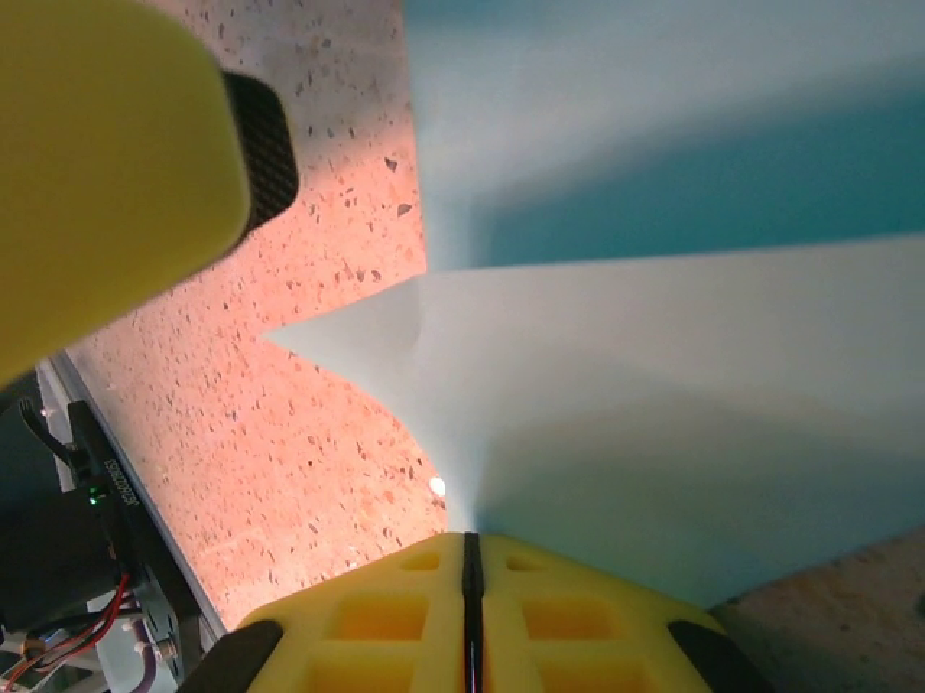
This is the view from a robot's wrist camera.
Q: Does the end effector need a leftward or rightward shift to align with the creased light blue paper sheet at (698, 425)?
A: Right
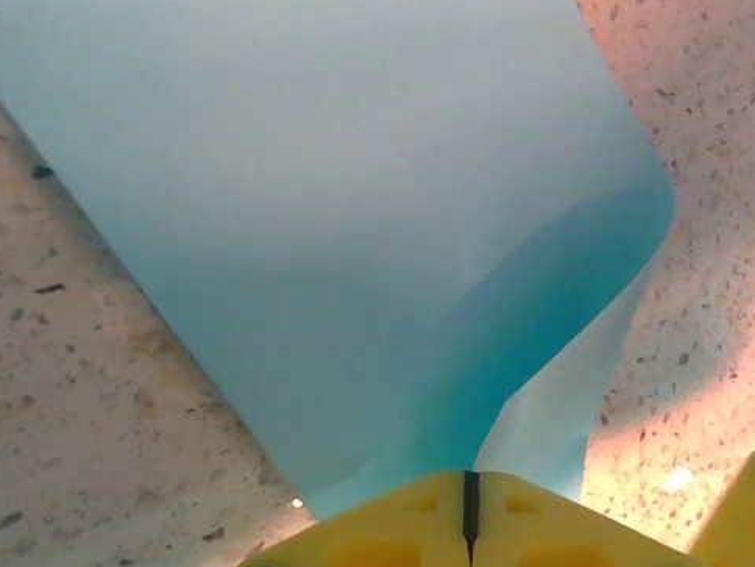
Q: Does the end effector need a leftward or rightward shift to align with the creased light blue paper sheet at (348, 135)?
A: Left
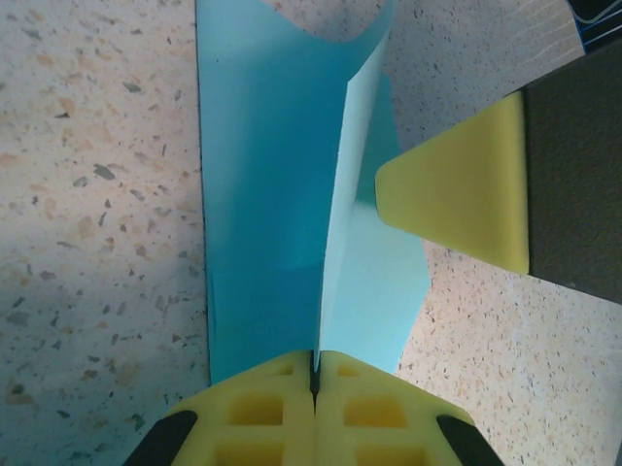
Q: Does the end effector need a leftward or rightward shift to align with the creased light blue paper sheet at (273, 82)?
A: Left
